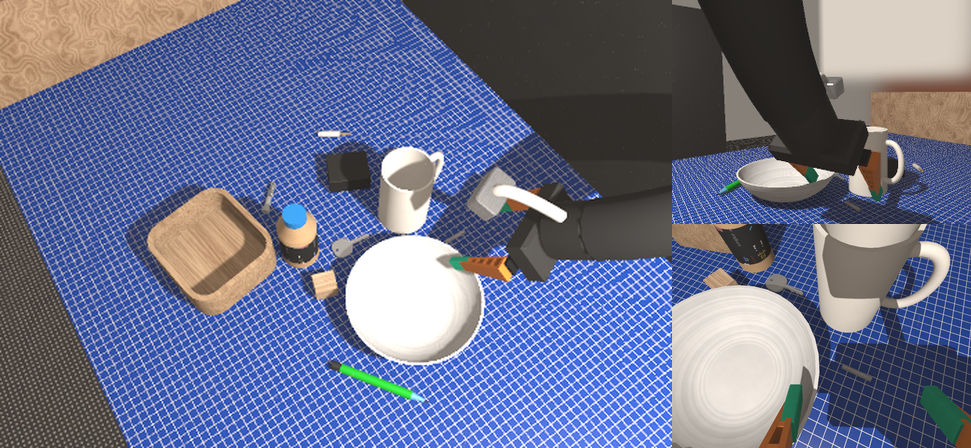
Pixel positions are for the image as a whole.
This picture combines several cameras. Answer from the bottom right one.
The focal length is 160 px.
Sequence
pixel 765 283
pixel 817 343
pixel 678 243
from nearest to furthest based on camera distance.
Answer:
pixel 817 343 → pixel 765 283 → pixel 678 243

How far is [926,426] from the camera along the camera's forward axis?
14.9 centimetres

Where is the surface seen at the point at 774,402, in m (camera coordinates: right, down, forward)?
(-0.048, 0.067, 0.157)

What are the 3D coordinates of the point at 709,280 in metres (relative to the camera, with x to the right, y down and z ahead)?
(-0.137, -0.069, 0.192)

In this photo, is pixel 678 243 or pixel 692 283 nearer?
pixel 692 283

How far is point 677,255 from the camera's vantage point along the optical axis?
0.246 metres

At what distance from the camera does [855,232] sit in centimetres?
14.2

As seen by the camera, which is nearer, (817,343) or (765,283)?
(817,343)

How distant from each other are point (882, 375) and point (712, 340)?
0.196m

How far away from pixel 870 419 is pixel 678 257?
0.354 meters

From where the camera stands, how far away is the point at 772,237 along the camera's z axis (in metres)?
0.254

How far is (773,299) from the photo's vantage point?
162 mm

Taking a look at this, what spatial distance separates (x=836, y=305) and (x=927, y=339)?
0.121 metres

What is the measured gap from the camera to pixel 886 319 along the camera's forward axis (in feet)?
0.632

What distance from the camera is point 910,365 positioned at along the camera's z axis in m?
0.171

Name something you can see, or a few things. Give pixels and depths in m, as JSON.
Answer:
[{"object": "bowl", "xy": [737, 366], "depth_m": 0.173}, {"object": "key", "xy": [780, 284], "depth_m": 0.214}, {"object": "mug", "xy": [869, 269], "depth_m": 0.095}, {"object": "block", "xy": [720, 279], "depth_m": 0.191}]

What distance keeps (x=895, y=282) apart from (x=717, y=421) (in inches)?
10.37

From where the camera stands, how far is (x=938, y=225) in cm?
25.1
